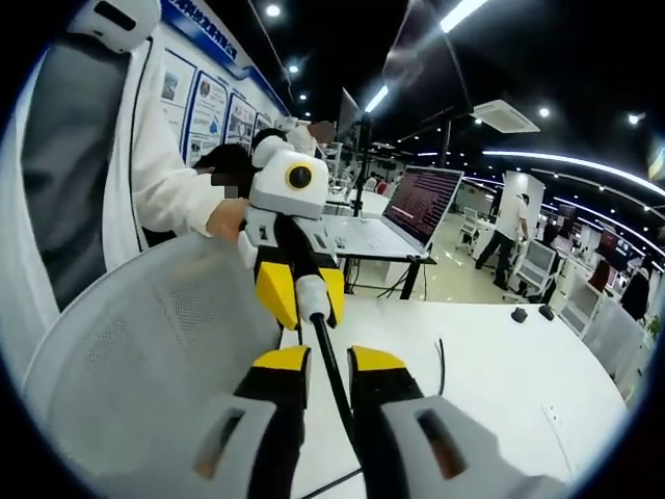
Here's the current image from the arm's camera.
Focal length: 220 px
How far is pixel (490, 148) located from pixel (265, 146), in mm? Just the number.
5710
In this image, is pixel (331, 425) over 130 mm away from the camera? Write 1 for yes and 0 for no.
1
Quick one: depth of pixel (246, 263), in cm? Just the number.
16.6
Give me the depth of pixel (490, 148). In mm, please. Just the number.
3764
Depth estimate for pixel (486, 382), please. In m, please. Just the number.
0.317
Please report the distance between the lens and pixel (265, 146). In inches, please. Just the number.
8.1
